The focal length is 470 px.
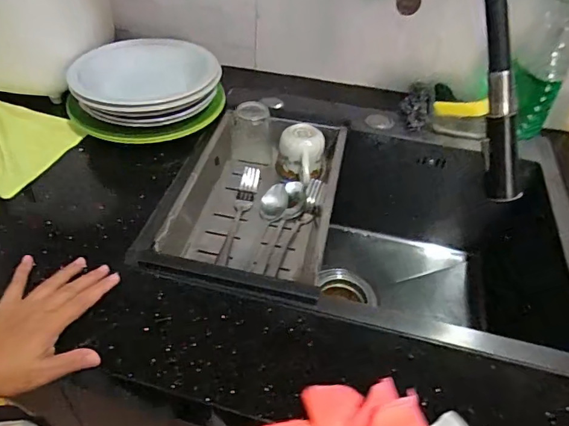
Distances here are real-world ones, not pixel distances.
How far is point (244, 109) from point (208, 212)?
0.543 ft

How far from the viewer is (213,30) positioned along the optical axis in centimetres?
81.6

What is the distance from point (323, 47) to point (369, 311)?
18.97 inches

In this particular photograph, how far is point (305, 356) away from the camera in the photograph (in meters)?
0.463

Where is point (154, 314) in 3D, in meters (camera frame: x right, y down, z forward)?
(-0.136, 0.106, 0.476)

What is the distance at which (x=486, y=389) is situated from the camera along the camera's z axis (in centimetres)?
45.4

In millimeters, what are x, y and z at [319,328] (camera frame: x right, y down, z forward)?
(35, 117, 481)

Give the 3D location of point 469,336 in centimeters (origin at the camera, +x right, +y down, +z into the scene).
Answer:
(18.5, 12.4, 48.9)

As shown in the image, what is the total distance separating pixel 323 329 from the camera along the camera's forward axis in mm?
481

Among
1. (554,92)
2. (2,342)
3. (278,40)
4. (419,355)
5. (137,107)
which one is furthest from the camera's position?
(278,40)

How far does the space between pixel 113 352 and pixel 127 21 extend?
0.665 metres

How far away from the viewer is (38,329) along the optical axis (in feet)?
1.413

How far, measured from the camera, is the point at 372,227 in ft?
2.754

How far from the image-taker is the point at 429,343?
48.5cm

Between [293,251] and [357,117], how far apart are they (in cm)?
26.6

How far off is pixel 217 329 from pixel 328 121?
40.0 cm

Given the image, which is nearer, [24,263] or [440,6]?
[24,263]

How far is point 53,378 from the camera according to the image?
414 mm

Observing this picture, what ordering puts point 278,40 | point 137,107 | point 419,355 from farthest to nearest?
point 278,40
point 137,107
point 419,355

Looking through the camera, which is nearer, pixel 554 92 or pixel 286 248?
pixel 286 248

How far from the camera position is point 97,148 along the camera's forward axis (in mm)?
660

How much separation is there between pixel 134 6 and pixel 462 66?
577 millimetres
